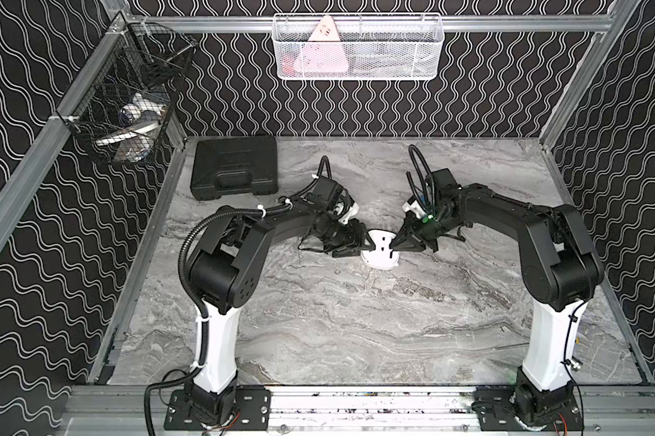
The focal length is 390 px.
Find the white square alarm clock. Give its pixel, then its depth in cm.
(383, 256), 93.9 cm
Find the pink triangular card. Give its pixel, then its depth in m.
(324, 51), 0.881 m
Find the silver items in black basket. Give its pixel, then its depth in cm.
(138, 119), 87.1 cm
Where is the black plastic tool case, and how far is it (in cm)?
(232, 164), 109.4 cm
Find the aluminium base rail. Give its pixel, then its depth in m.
(377, 399), 0.775 m
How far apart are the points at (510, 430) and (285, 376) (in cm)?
44.8
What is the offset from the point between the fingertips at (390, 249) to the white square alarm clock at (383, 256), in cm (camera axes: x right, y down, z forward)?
-2.0, 1.6, -1.0
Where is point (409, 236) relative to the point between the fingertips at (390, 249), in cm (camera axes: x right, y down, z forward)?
3.1, -4.5, -8.7
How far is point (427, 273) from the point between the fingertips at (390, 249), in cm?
10.7
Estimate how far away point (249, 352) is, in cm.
83.4
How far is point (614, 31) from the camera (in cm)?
95.3
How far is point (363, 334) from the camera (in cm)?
85.6
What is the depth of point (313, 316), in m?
0.882
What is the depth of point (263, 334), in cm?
85.6
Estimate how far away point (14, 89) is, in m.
0.643
